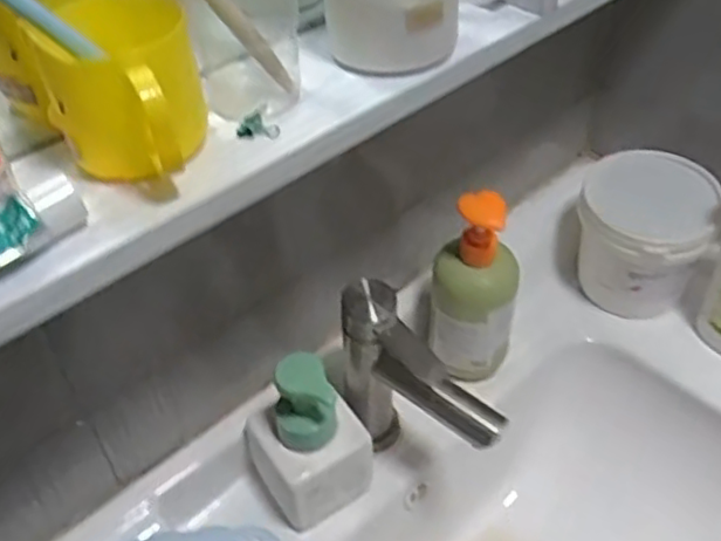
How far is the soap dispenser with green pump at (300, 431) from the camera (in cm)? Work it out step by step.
Opposite edges: (277, 363), (362, 494)
True size ~ 12.0 cm
Size in pixels = sqrt((362 - 277)**2 + (494 - 363)**2) = 156 px
Focal length ~ 760 px
Depth = focal length * true size / size in pixels = 760 * 12.0 / 156 = 58.5 cm
